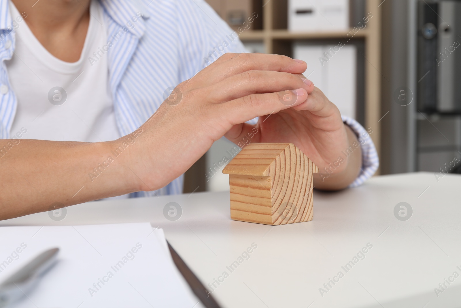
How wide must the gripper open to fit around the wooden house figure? ~0.06 meters
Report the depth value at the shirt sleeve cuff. ~0.66 meters
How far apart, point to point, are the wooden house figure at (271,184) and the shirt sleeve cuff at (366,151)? ~0.22 meters
